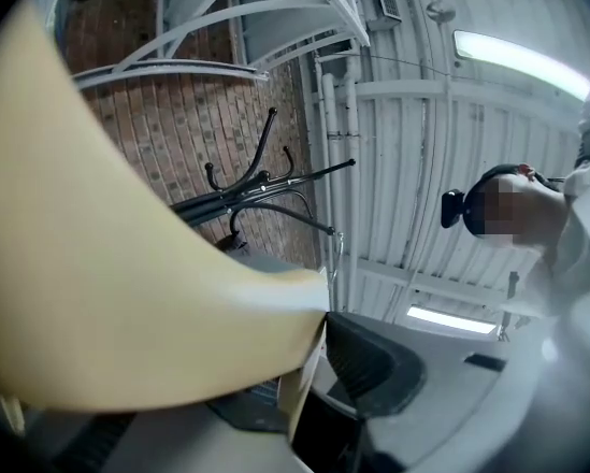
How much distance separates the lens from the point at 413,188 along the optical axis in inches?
51.49

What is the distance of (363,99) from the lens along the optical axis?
112.7 cm

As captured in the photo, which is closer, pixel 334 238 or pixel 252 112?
pixel 252 112

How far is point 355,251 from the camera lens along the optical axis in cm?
161.6

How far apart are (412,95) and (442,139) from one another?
44.8cm

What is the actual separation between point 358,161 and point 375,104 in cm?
63.4

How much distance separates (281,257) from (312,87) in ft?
5.188

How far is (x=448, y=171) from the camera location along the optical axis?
101.8 centimetres

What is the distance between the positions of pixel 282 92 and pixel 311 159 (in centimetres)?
62.3

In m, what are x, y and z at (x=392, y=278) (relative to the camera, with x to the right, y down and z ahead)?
(1.164, 0.518, 1.721)

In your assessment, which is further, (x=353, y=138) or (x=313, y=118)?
(x=313, y=118)

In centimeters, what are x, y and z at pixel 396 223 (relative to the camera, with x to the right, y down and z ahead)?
(110.1, -14.4, 157.9)

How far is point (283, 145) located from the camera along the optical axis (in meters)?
1.093

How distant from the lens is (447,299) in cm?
154.9

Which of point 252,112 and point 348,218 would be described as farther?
point 348,218

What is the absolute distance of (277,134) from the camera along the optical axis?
1022 millimetres

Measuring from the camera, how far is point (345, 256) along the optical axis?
179.6cm

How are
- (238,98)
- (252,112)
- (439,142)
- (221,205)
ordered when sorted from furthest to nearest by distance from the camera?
(439,142) > (252,112) > (238,98) > (221,205)

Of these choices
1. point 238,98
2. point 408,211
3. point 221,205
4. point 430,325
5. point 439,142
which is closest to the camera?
point 221,205

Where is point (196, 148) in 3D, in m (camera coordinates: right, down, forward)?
(-0.468, -0.405, 0.645)

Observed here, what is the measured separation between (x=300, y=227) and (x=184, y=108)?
3.955 feet

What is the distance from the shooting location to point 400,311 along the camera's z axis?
211.8 centimetres

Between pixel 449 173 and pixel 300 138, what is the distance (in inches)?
53.66
